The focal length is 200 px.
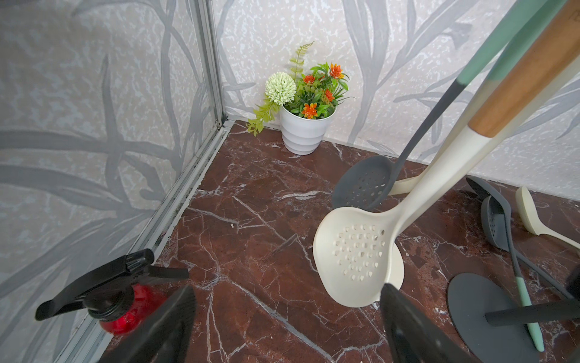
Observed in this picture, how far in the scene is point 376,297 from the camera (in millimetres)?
214

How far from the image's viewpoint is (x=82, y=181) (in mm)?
275

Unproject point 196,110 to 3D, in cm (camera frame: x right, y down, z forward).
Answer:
(-23.1, -16.4, 50.7)

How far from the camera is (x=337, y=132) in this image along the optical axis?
580mm

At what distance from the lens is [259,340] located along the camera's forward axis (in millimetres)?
291

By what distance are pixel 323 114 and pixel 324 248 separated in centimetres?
27.3

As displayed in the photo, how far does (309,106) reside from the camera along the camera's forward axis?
41.7 cm

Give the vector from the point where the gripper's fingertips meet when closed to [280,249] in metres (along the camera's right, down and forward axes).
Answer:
(-0.016, 0.067, 0.276)

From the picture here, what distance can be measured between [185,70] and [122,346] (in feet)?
1.598

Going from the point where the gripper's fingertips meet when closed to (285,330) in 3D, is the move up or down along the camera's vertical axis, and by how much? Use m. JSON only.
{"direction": "down", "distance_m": 0.158}

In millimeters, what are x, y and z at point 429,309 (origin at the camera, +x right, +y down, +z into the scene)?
(237, 204, 342)

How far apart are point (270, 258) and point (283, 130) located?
0.267 meters

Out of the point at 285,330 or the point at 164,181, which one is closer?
the point at 285,330

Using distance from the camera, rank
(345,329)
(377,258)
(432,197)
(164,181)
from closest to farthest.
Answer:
1. (432,197)
2. (377,258)
3. (345,329)
4. (164,181)

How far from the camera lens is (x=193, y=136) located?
521 millimetres

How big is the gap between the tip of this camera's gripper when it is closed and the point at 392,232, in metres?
0.161

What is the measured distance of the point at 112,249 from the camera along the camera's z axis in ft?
1.135

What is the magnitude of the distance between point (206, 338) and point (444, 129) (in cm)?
64.9

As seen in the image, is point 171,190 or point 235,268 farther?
point 171,190

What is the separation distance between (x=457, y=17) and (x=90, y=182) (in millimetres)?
650

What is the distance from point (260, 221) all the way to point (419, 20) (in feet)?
1.518

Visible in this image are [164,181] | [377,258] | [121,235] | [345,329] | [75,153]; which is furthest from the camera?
[164,181]

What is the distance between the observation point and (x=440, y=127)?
0.514 meters

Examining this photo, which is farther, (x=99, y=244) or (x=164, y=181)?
(x=164, y=181)

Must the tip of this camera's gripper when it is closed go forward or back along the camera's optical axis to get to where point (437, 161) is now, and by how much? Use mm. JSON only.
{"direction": "forward", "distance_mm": 71}

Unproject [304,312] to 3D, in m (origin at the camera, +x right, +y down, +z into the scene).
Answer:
(0.024, 0.193, 0.318)

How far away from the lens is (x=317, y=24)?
1.348ft
